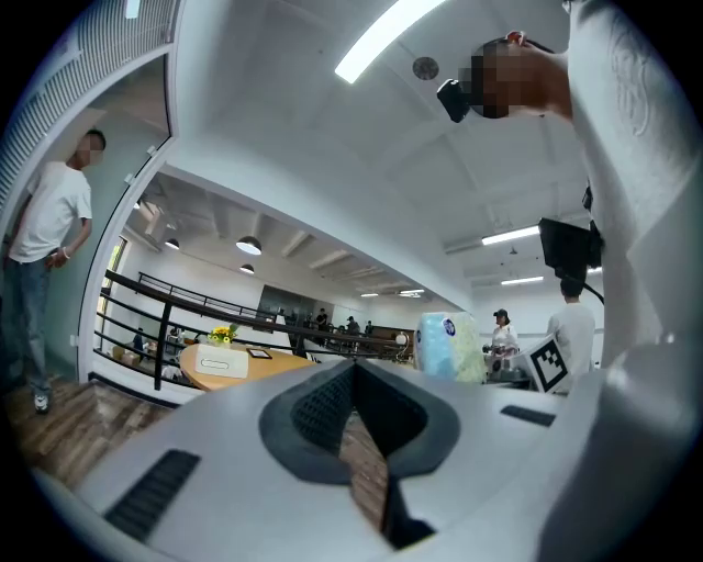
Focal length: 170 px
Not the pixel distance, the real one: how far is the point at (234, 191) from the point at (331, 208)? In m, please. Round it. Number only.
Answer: 1.1
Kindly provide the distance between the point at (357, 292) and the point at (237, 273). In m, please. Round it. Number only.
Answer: 5.0
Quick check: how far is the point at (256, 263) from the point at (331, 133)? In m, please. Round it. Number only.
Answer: 5.2
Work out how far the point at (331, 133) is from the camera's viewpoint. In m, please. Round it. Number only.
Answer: 2.0
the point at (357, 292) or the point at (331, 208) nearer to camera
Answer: point at (331, 208)
